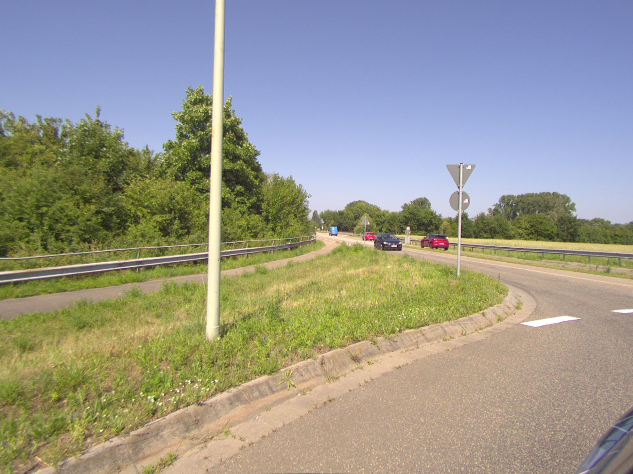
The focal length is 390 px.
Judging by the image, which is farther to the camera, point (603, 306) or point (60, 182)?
point (60, 182)

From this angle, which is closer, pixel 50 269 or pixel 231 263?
pixel 50 269

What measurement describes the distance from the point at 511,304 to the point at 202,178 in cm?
2312

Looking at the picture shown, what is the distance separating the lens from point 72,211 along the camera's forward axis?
47.0 feet

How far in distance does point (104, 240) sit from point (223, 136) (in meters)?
12.4

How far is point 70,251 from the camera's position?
1392 centimetres

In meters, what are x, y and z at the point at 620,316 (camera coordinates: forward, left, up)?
(7.60, -5.79, -1.45)

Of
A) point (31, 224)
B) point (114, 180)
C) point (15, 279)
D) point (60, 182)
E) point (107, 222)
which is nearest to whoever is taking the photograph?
point (15, 279)

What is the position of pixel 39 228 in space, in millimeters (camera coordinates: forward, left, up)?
(13201, 9442, 276)

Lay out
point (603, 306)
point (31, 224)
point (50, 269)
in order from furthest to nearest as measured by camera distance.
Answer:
1. point (31, 224)
2. point (50, 269)
3. point (603, 306)

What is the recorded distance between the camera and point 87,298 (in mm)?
9810

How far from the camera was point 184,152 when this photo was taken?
27.2 metres

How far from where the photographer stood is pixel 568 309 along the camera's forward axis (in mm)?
8418

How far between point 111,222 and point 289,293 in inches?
396

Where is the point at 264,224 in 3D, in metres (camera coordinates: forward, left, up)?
(28.47, 3.82, 0.85)

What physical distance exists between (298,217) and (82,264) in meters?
30.9

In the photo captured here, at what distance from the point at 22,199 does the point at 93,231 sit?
2564 millimetres

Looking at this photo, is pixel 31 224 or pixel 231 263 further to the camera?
pixel 231 263

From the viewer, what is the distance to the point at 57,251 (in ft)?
44.4

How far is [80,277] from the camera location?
12.4 m

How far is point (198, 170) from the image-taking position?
105 ft

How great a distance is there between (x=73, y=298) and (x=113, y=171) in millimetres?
11525

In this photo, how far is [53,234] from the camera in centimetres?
1360
